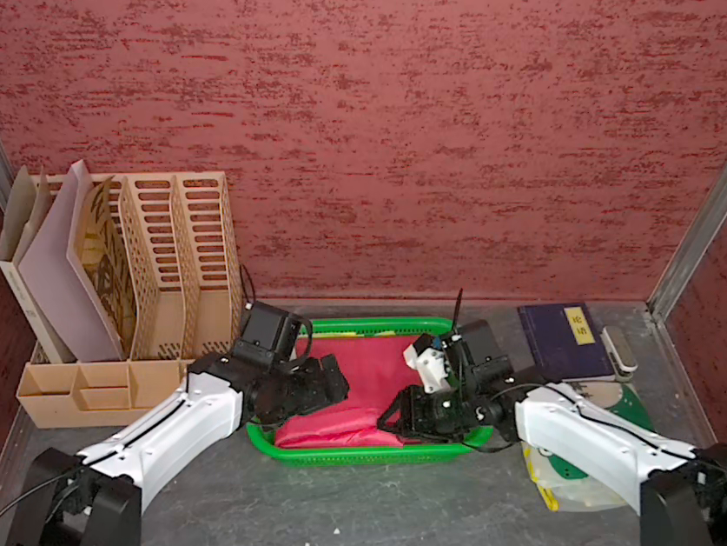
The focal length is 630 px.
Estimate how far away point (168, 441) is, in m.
0.56
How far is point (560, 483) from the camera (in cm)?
96.1
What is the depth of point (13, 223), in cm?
92.6
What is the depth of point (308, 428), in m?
0.95
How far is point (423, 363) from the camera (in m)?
0.88
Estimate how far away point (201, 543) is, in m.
0.93
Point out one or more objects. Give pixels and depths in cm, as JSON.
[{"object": "lilac folder", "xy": [75, 323], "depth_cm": 98.8}, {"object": "brown patterned book", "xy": [102, 250], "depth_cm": 102.7}]
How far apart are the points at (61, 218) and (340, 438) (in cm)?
53.0
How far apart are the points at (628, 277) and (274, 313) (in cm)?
81.5
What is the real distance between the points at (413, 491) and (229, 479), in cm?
28.8
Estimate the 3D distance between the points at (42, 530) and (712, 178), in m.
1.12
